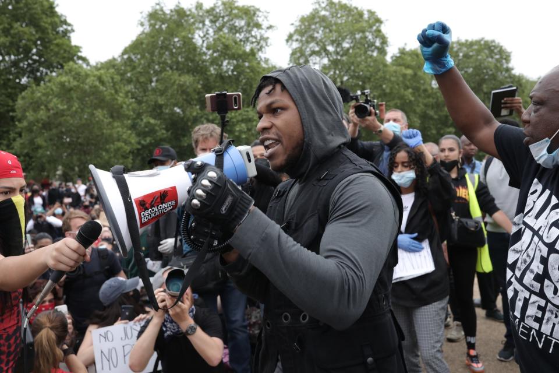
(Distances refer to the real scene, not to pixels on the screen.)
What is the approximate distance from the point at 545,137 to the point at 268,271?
1.28m

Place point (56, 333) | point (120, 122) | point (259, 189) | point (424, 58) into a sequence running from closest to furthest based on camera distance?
point (424, 58)
point (56, 333)
point (259, 189)
point (120, 122)

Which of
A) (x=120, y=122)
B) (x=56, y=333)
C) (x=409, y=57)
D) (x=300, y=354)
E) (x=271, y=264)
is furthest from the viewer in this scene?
(x=409, y=57)

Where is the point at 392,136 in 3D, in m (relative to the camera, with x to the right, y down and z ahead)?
(1.00, -0.45, 4.30)

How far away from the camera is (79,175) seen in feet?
73.4

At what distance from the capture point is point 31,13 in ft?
83.9

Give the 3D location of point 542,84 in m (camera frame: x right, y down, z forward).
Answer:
(1.05, -0.41, 1.94)

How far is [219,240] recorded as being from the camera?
59.9 inches

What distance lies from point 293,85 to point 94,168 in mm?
788

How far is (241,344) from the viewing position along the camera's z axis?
15.4 ft

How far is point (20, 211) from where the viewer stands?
8.55 feet

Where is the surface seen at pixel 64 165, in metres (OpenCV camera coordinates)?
(-9.57, -0.92, 21.59)

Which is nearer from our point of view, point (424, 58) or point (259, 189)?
point (424, 58)

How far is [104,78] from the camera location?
917 inches

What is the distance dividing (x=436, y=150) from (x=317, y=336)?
16.7 feet

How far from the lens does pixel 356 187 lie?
5.37ft

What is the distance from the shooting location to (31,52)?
2589 centimetres

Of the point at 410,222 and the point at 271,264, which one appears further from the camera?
the point at 410,222

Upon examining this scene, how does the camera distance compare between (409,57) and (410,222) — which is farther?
(409,57)

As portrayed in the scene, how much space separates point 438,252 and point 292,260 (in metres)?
2.92

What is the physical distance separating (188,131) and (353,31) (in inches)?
453

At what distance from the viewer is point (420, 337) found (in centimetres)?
378

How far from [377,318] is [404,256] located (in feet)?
7.20
